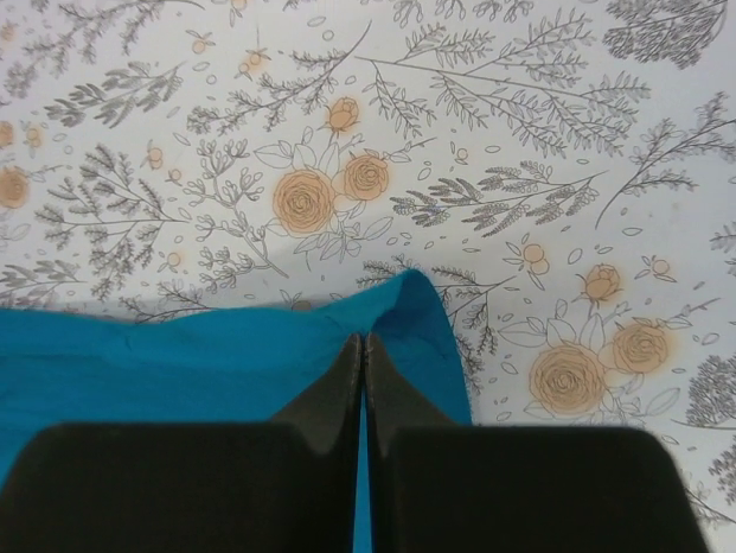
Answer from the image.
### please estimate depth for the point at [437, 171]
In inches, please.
10.4 inches

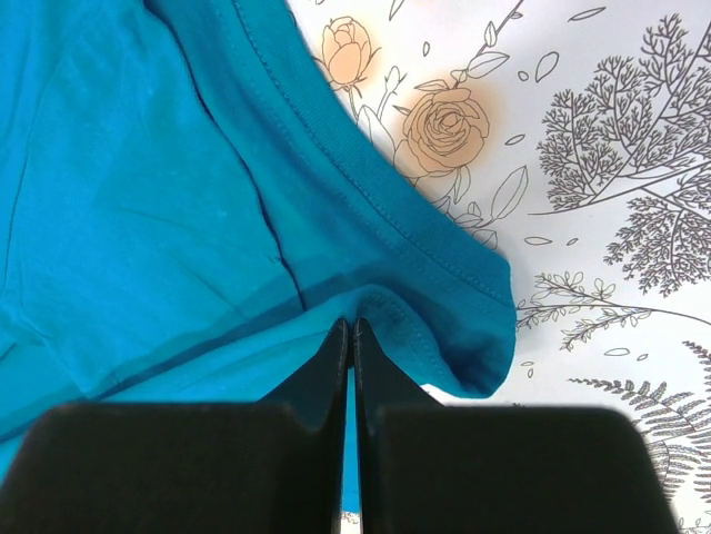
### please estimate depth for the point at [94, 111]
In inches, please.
6.5 inches

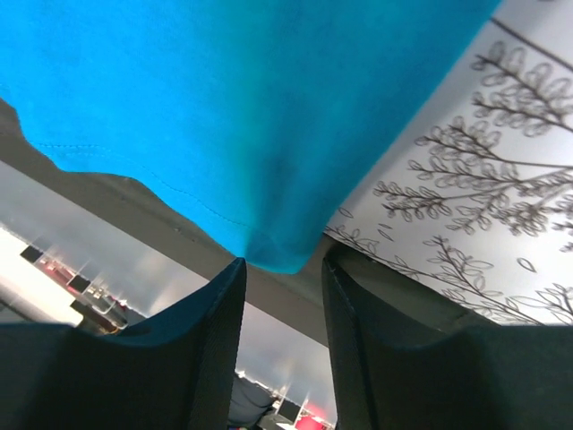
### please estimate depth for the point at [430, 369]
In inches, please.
1.7 inches

